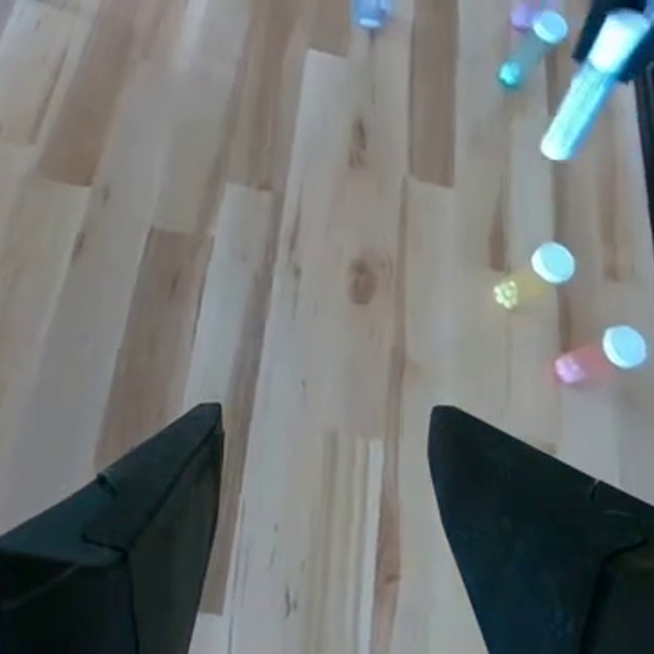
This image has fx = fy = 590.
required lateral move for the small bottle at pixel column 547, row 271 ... right
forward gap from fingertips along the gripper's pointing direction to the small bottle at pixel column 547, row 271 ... 11.0 inches
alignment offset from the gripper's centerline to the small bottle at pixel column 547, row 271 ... 6.3 inches to the right; 1.5 inches down
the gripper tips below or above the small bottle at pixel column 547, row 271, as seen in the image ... below
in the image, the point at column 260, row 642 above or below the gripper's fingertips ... below
